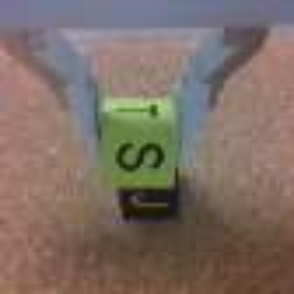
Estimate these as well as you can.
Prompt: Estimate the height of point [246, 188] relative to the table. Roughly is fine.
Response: It's 0 mm up.

